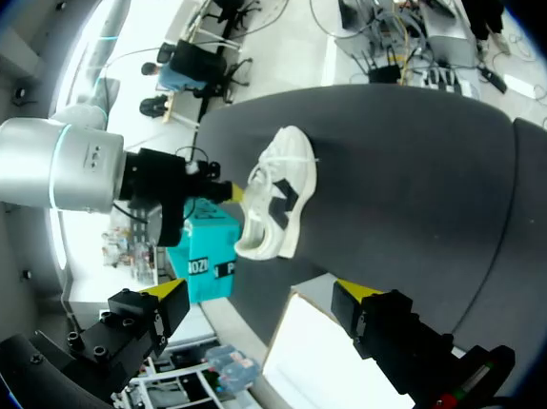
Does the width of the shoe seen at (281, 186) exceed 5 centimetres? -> Yes
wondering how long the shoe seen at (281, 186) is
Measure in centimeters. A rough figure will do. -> 27 centimetres
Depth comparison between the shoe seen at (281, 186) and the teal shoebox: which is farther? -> The teal shoebox
